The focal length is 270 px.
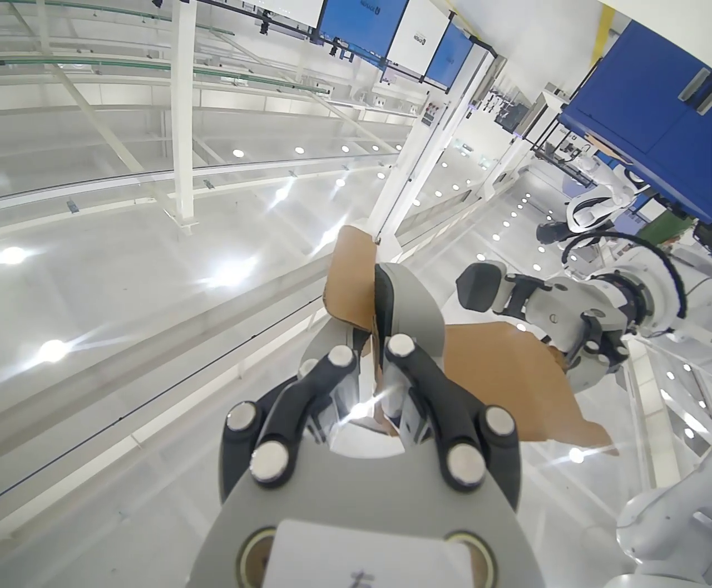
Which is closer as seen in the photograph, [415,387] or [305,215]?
[415,387]

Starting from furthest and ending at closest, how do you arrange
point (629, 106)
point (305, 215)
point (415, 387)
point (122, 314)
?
point (305, 215) → point (122, 314) → point (629, 106) → point (415, 387)

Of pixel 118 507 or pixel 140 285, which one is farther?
pixel 140 285

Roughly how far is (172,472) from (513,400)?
435.0 cm

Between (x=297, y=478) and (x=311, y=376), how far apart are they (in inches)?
1.15

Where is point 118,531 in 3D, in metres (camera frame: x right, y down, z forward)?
(-2.783, 2.788, 2.467)

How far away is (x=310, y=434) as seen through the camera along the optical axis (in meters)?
0.073

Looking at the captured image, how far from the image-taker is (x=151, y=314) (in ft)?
11.453

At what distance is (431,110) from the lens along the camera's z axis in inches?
174.51

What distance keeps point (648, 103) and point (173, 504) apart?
4.870 m

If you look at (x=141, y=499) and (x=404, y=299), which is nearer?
(x=404, y=299)

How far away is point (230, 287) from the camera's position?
13.357ft

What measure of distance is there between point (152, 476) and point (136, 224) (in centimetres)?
343.5

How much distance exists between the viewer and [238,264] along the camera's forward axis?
4.238m

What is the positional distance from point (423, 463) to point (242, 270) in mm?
4635

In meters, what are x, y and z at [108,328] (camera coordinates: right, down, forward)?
(-3.412, 0.636, 3.210)

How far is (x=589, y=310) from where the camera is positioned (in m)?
0.230

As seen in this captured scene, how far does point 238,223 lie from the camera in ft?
14.696

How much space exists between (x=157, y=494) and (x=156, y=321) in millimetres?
2116

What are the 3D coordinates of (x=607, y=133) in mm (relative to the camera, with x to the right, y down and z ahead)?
(804, -492, 857)

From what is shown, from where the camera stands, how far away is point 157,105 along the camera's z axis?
403.3cm

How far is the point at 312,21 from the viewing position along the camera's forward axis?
2.866 m

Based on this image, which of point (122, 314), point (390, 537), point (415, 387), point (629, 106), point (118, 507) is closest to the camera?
point (390, 537)
